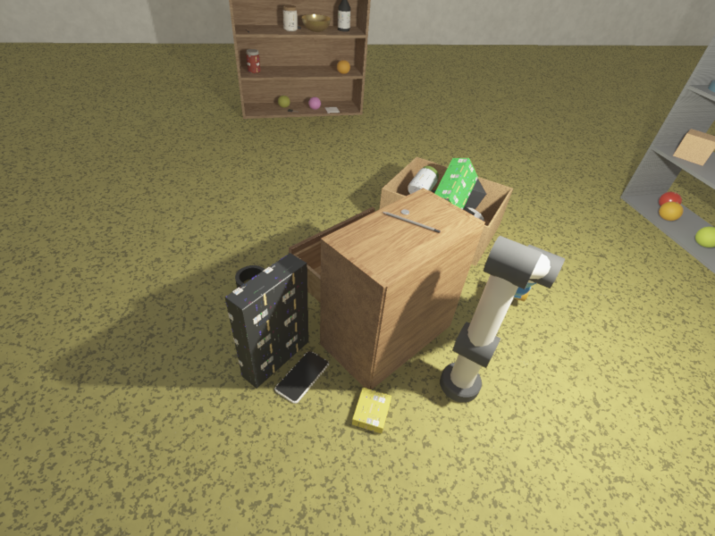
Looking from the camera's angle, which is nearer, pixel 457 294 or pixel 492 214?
pixel 457 294

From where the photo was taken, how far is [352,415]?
103.1cm

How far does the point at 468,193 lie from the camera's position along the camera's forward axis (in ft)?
4.872

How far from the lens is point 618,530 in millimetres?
881

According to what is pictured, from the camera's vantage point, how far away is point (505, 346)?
122.4 cm

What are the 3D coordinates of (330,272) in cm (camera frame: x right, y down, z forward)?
(-6.3, 1.1, 96.2)

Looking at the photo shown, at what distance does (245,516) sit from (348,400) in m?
0.339

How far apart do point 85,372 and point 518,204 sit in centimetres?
166.9

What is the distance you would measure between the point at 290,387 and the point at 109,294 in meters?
0.659

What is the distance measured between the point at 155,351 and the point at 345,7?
1.856 m

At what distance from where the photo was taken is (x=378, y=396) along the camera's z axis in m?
1.044

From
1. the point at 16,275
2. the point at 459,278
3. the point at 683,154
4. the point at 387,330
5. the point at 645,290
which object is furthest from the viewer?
the point at 683,154

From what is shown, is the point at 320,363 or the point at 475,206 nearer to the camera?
the point at 320,363

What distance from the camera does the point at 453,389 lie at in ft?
3.492

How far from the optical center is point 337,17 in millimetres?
2193

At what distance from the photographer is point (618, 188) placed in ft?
6.421

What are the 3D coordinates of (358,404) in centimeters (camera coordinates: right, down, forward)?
(0.3, 33.5, 102.5)
